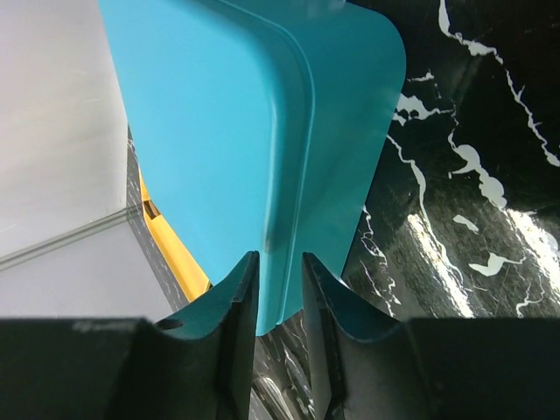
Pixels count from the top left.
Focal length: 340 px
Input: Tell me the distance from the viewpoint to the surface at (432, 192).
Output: about 15.4cm
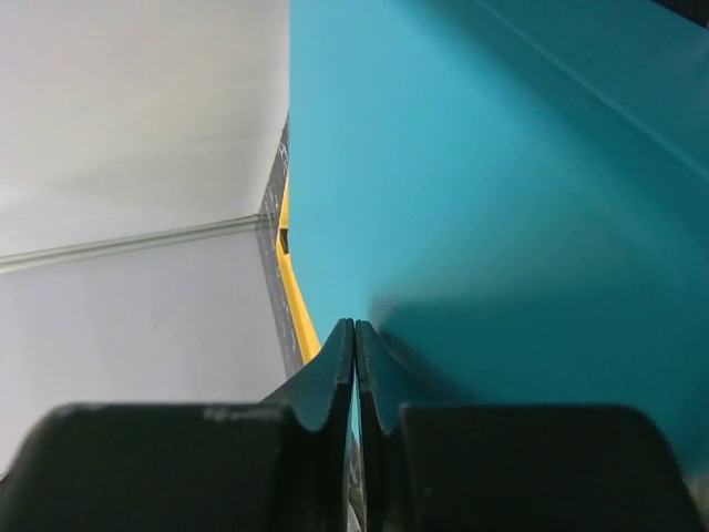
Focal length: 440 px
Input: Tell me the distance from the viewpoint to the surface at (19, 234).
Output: about 78.3cm
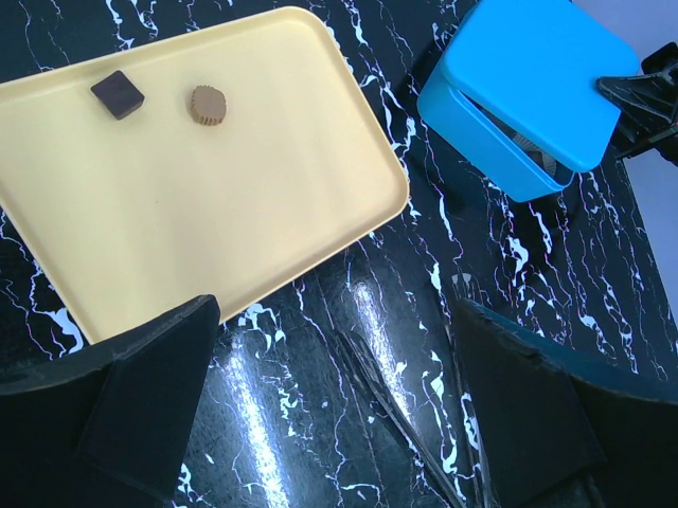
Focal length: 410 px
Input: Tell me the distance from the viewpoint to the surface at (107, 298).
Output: about 30.0cm
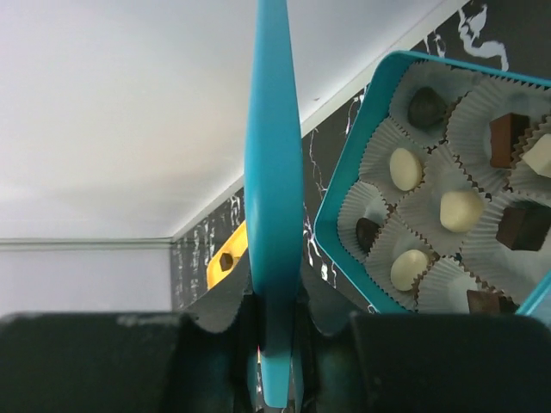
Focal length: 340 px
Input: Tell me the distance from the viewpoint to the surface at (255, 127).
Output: about 8.1cm
